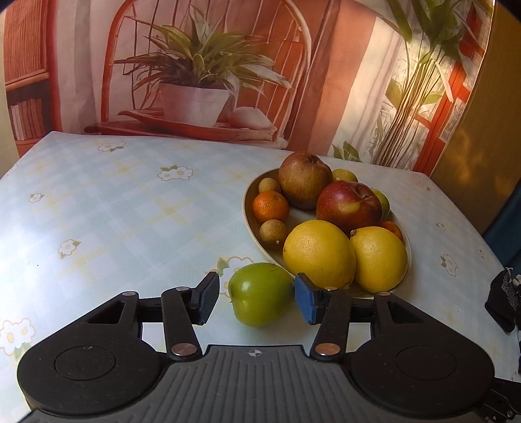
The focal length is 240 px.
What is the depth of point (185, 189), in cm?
27.5
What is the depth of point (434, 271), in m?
0.25
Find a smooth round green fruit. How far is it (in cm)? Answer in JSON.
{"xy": [260, 293], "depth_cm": 13.8}
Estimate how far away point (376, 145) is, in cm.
55.4
